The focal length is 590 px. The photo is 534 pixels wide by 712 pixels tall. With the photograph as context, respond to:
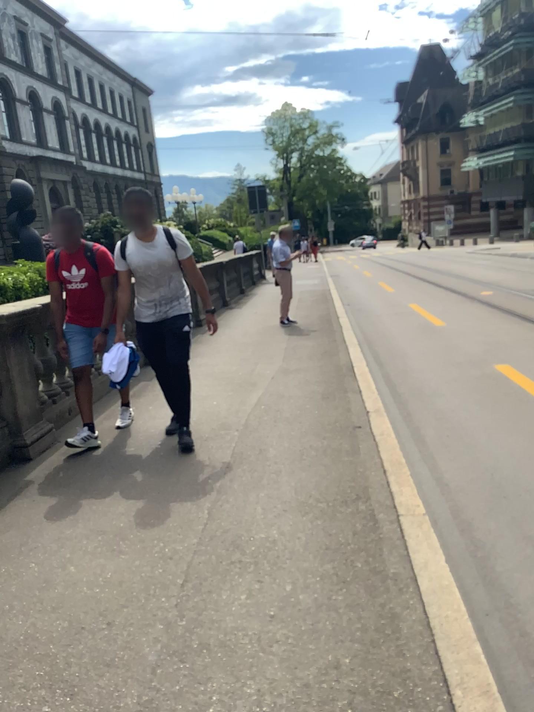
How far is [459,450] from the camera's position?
4.02m

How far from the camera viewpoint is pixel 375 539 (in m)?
2.79

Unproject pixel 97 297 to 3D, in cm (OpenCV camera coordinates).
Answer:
(-125, -37, 435)

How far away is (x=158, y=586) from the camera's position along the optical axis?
2.54m

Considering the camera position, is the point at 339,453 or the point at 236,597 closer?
the point at 236,597

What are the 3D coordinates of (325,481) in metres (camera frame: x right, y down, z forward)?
(0.35, 0.79, 3.49)

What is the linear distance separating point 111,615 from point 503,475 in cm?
240

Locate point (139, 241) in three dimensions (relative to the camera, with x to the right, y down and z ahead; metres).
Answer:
(-0.91, -0.76, 4.20)

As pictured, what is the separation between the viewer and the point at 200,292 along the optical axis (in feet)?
14.0

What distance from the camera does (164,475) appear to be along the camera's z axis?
3.74 meters

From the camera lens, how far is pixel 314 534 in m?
2.89

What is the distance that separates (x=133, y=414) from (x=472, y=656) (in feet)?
11.6

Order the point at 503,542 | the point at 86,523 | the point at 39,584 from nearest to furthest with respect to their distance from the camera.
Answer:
1. the point at 39,584
2. the point at 503,542
3. the point at 86,523

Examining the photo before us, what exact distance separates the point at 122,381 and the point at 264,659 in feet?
8.35

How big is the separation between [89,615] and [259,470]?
155cm

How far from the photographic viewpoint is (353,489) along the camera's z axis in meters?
3.35

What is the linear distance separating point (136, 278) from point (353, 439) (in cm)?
194

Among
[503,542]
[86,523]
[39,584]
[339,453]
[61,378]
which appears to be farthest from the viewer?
[61,378]

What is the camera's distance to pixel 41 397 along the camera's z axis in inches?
171

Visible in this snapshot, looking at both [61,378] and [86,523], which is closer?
[86,523]

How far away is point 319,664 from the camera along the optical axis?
2.00 meters

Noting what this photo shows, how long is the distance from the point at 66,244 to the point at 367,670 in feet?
11.1
